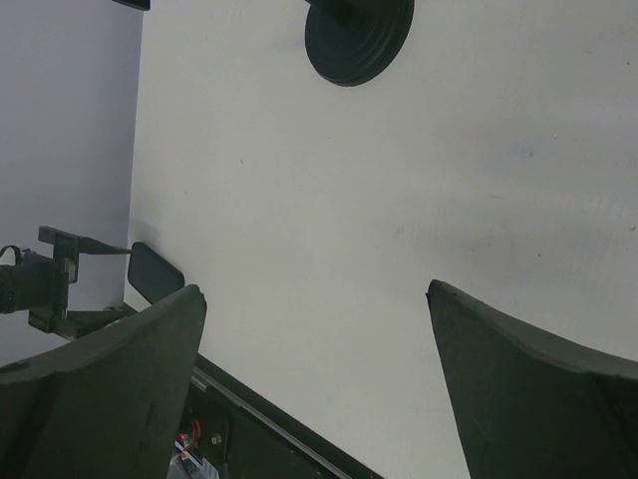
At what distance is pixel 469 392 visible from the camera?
0.11 meters

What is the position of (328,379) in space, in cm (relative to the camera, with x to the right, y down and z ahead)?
(0.8, 13.7, 39.6)

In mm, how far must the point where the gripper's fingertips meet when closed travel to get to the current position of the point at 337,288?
238

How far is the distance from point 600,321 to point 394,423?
18.8 cm

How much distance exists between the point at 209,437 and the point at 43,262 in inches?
12.27

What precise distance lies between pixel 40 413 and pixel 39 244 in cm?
69.7

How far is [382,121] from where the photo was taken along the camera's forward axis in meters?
0.35

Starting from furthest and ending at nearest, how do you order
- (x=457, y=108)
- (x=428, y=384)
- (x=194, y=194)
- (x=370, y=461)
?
(x=194, y=194) → (x=370, y=461) → (x=428, y=384) → (x=457, y=108)

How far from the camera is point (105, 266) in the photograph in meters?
0.73

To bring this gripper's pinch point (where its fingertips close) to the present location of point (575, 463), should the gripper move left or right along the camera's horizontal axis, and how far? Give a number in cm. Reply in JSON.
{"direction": "right", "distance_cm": 4.7}

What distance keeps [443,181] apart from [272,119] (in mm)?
217

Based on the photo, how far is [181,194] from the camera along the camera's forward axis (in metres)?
0.56

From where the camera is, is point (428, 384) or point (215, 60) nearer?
point (428, 384)

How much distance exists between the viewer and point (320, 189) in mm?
396

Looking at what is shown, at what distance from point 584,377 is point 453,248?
0.843 ft

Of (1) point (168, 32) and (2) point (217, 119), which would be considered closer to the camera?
(2) point (217, 119)

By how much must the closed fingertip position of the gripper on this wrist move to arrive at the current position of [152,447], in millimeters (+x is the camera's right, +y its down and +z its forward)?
(-43, 36, -47)

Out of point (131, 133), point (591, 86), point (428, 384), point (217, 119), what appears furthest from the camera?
point (131, 133)

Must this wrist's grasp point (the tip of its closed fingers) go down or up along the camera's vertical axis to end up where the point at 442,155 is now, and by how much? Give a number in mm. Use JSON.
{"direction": "up", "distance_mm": 90}

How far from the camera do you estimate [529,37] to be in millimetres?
271

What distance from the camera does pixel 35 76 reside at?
0.57 metres

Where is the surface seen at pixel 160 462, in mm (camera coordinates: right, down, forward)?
(-45, 61, 108)

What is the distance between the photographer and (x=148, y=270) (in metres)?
0.61

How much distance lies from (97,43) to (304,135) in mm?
444

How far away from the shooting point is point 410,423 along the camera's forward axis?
338mm

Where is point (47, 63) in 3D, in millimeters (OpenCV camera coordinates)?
(-406, -270, 574)

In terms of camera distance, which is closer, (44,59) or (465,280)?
(465,280)
